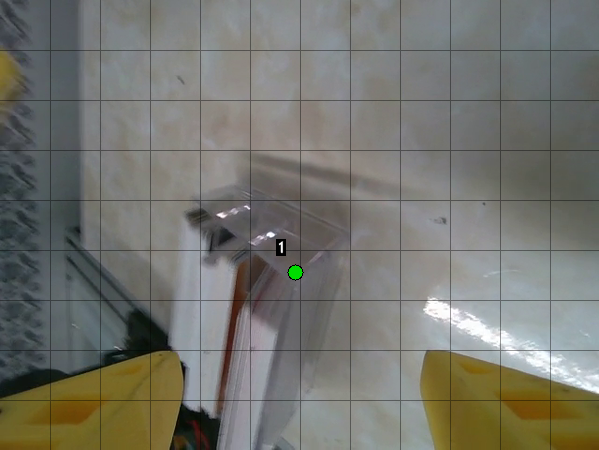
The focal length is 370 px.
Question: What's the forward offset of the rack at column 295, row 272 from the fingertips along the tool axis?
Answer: Around 5.4 centimetres

